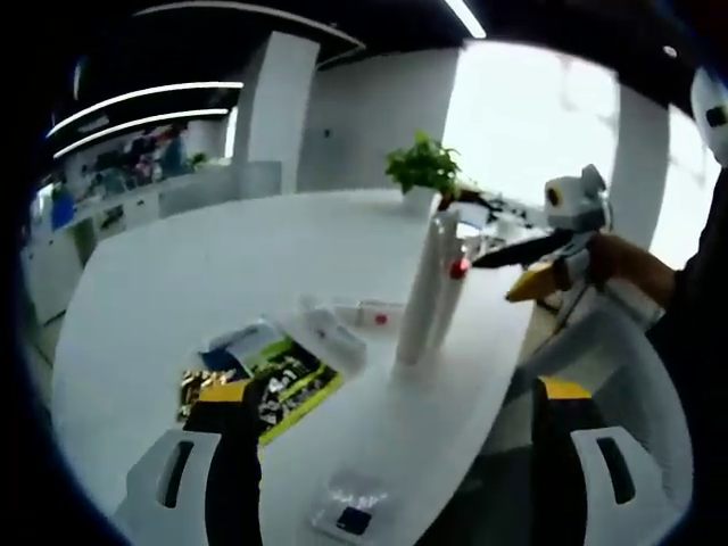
camera range to the spot at pixel (333, 477): 14.9 cm
line length the spot at pixel (333, 477) to the spot at pixel (388, 288): 33.2 cm
closer to camera (the spot at pixel (381, 362) vs the spot at pixel (388, 288)): the spot at pixel (381, 362)
range the spot at pixel (311, 458) to the spot at pixel (324, 156): 336.0 cm
viewer distance to the spot at pixel (254, 191): 165.3 cm
the spot at pixel (324, 156) depth from viewpoint: 287.7 cm
distance the spot at pixel (488, 110) to the spot at pixel (254, 191): 220.9 cm
less depth (the spot at pixel (488, 110) vs the spot at pixel (311, 458)): the spot at pixel (311, 458)
